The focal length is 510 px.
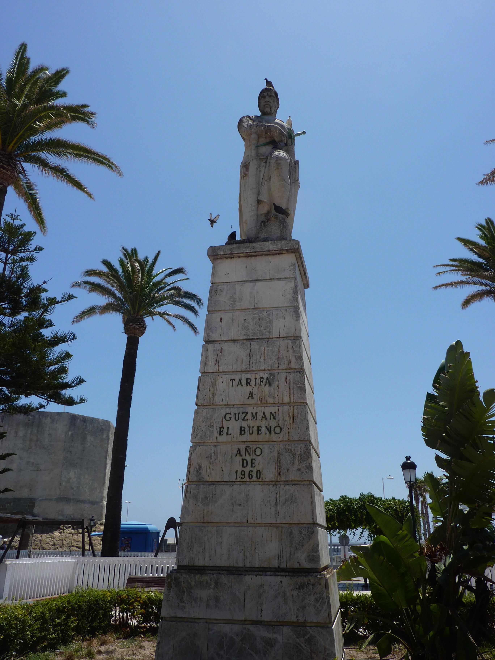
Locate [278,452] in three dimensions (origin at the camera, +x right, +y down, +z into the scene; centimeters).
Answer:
(38, 153, 635)

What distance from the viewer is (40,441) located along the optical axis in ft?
99.6

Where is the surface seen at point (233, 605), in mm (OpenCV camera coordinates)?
(-156, 3110, 5738)

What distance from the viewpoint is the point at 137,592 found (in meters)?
9.93

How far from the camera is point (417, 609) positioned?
704cm

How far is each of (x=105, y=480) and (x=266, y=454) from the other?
2849 cm

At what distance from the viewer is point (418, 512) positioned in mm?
37250

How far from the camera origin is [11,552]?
16406 mm

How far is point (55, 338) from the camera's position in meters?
14.9

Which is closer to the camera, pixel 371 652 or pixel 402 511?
pixel 371 652

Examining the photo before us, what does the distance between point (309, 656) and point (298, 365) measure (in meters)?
3.31

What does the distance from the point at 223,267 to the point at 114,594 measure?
6810 mm

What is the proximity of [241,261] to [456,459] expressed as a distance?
417cm

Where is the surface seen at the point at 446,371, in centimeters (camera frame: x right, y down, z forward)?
(295, 62, 754)

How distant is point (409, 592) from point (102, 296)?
1733cm

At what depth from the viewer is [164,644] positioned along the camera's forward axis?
5715 mm

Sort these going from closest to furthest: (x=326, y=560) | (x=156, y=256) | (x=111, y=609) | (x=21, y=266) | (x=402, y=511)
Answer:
(x=326, y=560)
(x=111, y=609)
(x=21, y=266)
(x=156, y=256)
(x=402, y=511)

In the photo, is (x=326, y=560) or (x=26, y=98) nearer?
(x=326, y=560)

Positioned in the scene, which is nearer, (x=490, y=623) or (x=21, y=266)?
(x=490, y=623)

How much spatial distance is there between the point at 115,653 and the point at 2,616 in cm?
180

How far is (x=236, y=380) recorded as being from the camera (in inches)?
270

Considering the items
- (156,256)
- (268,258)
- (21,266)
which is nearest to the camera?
(268,258)

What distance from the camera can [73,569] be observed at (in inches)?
516
